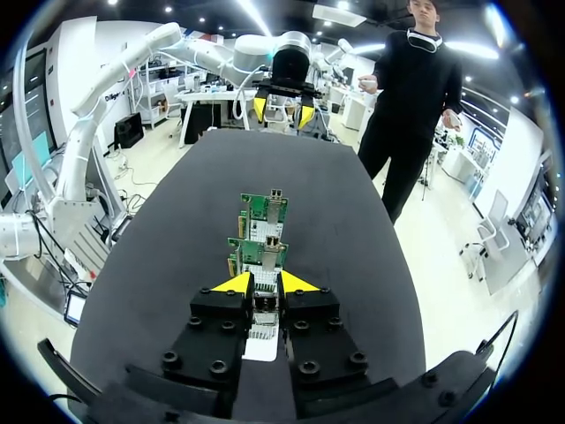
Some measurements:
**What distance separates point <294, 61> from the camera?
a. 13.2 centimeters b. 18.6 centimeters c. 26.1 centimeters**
c. 26.1 centimeters

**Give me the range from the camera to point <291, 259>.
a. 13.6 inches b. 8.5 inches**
a. 13.6 inches

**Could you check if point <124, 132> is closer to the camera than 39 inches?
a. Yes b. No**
b. No

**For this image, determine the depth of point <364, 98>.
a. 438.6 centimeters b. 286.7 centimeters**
b. 286.7 centimeters

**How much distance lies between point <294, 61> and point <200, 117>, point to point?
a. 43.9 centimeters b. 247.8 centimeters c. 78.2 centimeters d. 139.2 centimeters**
b. 247.8 centimeters

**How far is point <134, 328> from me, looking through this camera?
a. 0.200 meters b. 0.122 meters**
a. 0.200 meters

